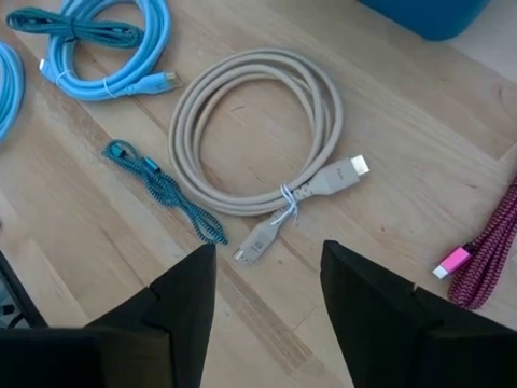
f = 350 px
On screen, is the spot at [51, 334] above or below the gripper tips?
below
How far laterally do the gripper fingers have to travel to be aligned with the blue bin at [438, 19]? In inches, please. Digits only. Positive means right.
+4.8
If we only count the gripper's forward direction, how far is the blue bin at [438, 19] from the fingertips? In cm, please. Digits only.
15.6
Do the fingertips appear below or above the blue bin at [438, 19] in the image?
below
